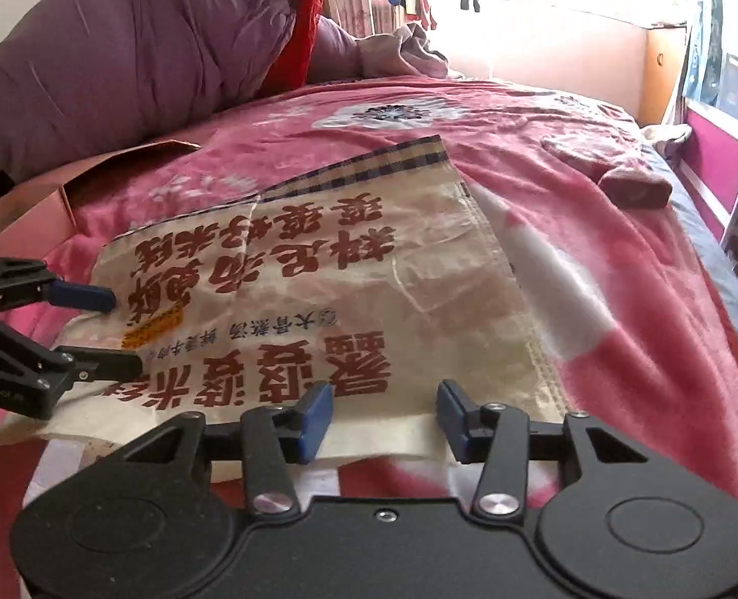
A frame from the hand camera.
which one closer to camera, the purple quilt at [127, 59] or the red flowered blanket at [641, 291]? The red flowered blanket, by the look of it.
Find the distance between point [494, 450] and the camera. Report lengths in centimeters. Around 7.3 centimeters.
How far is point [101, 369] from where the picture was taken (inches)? Maybe 6.6 inches.
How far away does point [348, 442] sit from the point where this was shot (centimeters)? Roughly 14.0 centimeters from the viewpoint.
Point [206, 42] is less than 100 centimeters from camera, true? Yep
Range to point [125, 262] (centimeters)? That's 25.6 centimeters.
